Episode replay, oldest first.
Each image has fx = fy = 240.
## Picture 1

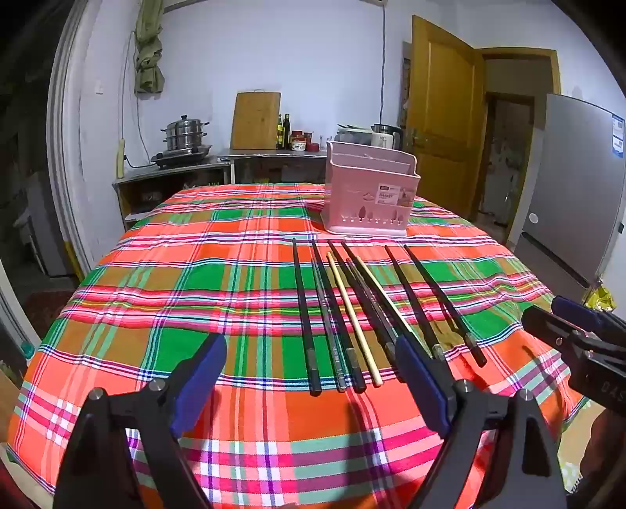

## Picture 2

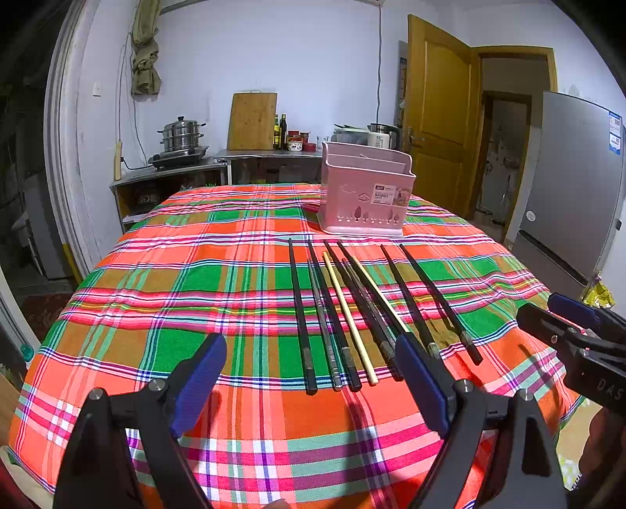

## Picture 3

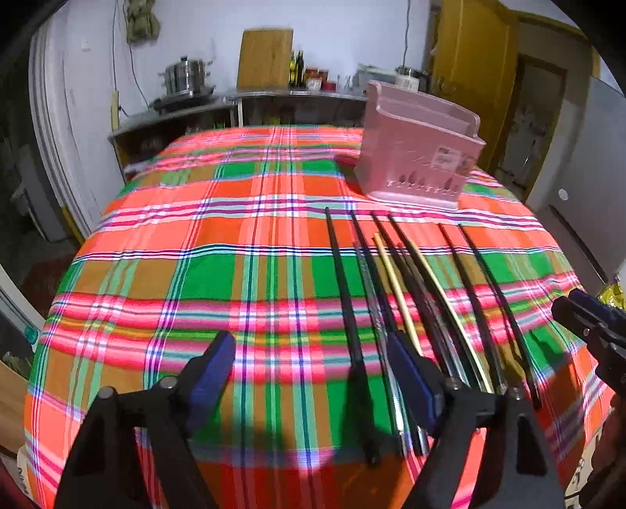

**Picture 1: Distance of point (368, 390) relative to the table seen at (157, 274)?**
26.1 centimeters

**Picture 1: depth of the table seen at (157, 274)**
Maybe 25.2 centimeters.

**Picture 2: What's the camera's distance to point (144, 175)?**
The camera is 104.3 centimeters from point (144, 175).

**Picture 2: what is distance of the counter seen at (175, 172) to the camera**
Around 106.7 centimeters.

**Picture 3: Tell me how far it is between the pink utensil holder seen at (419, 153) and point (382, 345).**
My estimate is 21.4 centimeters.

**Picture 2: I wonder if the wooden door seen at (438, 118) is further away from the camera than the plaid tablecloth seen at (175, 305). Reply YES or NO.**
YES

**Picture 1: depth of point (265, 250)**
Around 31.4 centimeters.

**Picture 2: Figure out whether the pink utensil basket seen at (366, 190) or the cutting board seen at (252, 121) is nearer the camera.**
Pretty sure it's the pink utensil basket.

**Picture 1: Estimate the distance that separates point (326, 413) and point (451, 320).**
16.5 centimeters

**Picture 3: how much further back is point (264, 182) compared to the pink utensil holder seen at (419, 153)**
That's about 5.0 centimeters.

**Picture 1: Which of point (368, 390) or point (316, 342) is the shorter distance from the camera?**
Point (368, 390) sits closer.

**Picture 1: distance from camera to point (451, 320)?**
The depth is 21.8 centimeters.

